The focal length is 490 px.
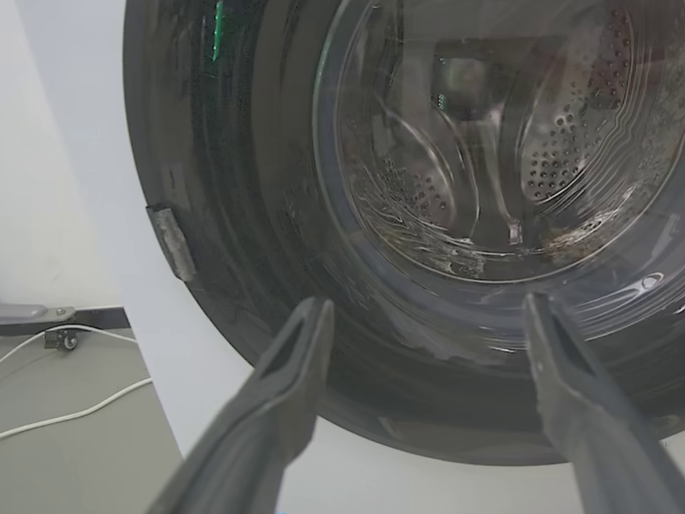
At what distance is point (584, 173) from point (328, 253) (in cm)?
21.2

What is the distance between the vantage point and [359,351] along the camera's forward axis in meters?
0.358

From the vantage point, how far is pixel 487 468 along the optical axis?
0.431 meters

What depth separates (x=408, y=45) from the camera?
0.327 meters

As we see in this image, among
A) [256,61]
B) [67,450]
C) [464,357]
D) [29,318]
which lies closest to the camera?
[256,61]

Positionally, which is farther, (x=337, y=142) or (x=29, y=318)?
(x=29, y=318)

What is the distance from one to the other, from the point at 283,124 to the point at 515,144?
0.573 ft

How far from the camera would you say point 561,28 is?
315 millimetres

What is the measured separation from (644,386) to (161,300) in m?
0.364

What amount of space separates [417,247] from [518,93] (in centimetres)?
14.1

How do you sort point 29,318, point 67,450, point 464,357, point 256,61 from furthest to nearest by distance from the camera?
point 29,318, point 67,450, point 464,357, point 256,61

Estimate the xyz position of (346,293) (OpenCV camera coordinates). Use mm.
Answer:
(4, 27, 362)

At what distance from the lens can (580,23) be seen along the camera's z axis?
0.312 metres

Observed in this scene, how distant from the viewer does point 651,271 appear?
35.1 cm

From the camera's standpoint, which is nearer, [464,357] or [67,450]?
[464,357]

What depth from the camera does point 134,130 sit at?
0.302m

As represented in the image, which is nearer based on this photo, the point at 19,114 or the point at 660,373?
the point at 660,373

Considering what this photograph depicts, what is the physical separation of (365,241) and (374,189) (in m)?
0.039

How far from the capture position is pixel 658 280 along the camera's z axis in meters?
0.346

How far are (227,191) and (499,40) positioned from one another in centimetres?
20.4

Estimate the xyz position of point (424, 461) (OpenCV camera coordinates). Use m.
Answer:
(0.073, 0.187, 0.433)

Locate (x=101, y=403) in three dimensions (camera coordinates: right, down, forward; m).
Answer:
(-0.412, 0.255, 0.920)

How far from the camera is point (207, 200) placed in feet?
1.036
